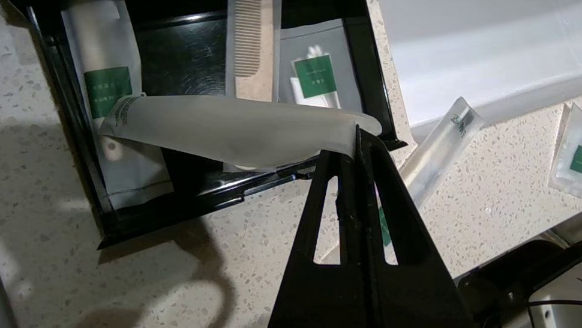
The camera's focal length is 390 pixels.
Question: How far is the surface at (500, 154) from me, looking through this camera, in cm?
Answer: 38.1

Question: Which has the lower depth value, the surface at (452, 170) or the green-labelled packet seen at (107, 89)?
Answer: green-labelled packet seen at (107, 89)

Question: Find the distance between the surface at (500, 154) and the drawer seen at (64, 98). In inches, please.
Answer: 14.7

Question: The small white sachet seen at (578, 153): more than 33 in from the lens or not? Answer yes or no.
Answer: No.

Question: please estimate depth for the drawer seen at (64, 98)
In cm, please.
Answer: 23.1

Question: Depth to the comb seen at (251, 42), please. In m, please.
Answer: 0.284

